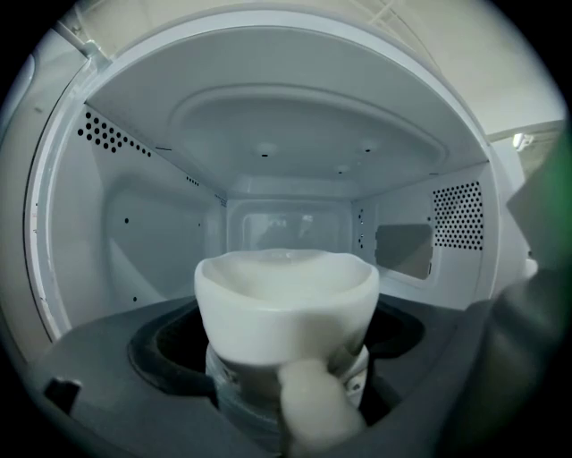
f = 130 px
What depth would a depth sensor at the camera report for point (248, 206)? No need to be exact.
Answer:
28 cm
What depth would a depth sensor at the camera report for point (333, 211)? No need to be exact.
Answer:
31 cm
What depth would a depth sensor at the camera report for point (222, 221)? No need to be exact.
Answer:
25 cm
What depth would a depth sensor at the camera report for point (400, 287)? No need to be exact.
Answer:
16 cm
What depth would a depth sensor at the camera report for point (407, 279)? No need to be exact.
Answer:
15 cm
